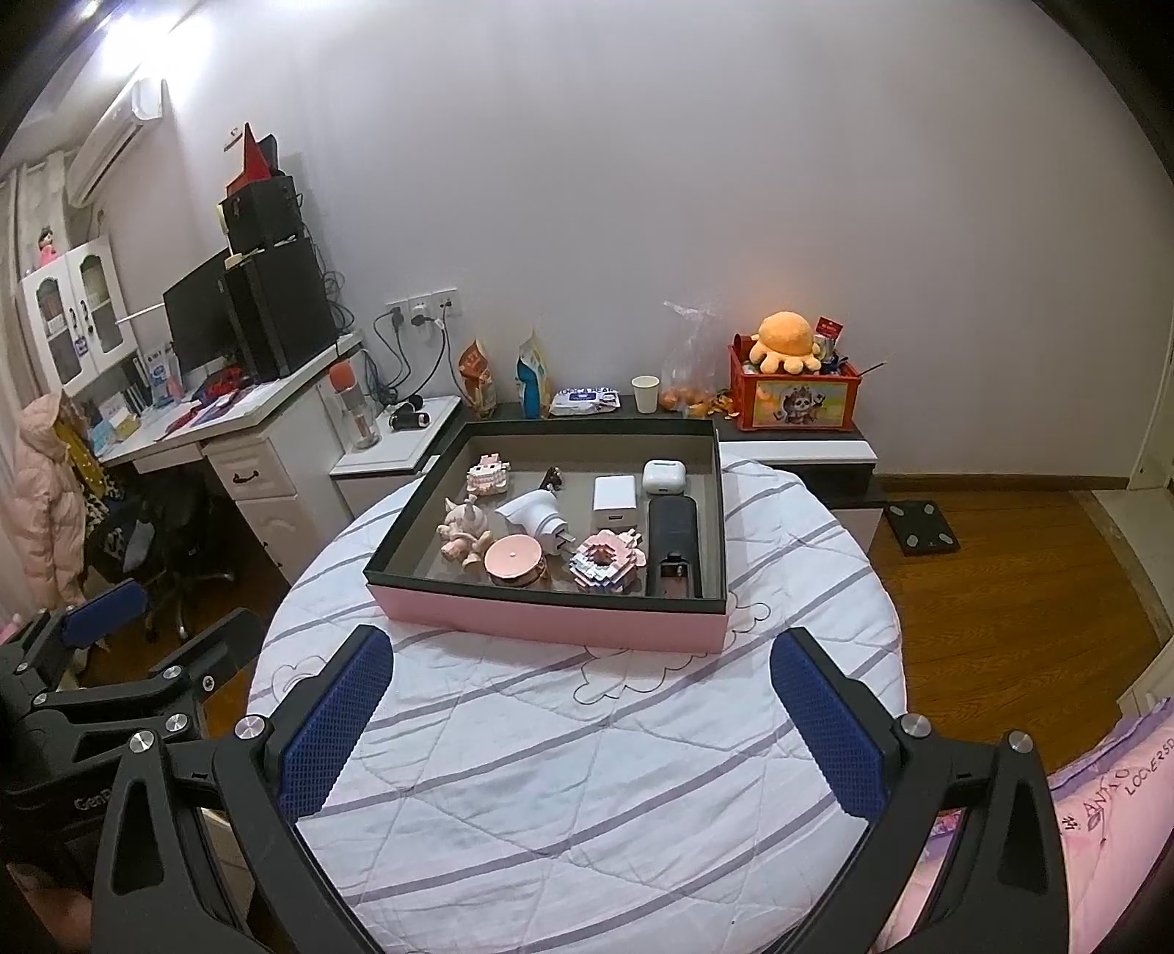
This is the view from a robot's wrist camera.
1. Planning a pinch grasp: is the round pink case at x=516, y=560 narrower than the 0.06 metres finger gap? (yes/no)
Yes
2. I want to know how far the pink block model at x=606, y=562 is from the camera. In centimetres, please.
36.6
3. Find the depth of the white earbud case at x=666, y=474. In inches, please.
17.3
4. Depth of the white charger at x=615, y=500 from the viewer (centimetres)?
41.6
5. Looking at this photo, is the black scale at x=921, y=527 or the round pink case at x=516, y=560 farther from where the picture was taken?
black scale
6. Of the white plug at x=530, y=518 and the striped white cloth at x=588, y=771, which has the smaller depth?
striped white cloth
